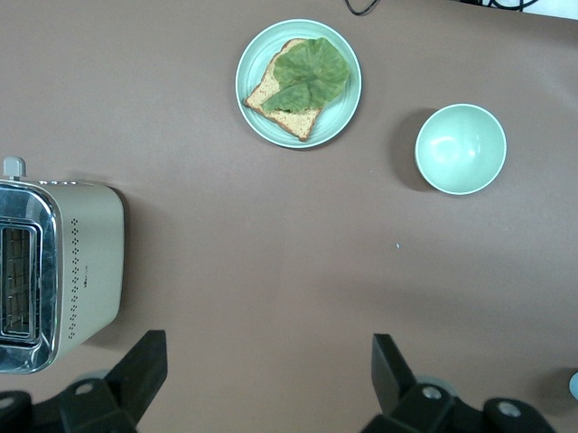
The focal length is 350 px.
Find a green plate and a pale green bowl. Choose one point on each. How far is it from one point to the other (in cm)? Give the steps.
Green plate: pixel (349, 116), depth ≈ 55.7 cm
Pale green bowl: pixel (461, 149), depth ≈ 55.8 cm
Gap in the image plane ≈ 18.7 cm
Depth gap = 55.8 - 55.7 = 0.1 cm
Total distance = √(gap in the image plane² + depth gap²) = √(18.7² + 0.1²) = 18.7 cm
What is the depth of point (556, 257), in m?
0.580
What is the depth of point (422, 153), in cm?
55.2
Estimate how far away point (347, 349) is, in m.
0.609
